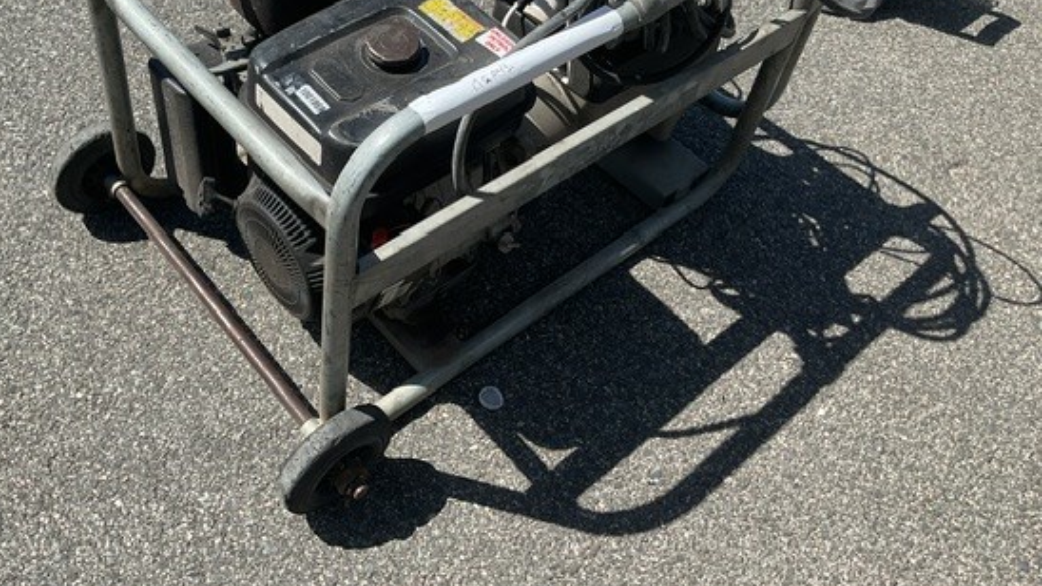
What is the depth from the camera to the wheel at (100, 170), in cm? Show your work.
Edge pixels: (60, 206), (142, 132)
Physical size across the line of sight ≈ 17.4 cm
Apparent size = √((142 − 60)² + (206 − 132)²) = 110 px
Focal length ≈ 1020 px
Depth = focal length × physical size ÷ apparent size = 1020 × 17.4 ÷ 110 = 161.3 cm
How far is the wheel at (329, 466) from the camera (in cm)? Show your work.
Edge pixels: (282, 502), (391, 422)
Physical size across the line of sight ≈ 17.4 cm
Apparent size = √((391 − 282)² + (502 − 422)²) = 135 px
Depth = focal length × physical size ÷ apparent size = 1020 × 17.4 ÷ 135 = 131.5 cm
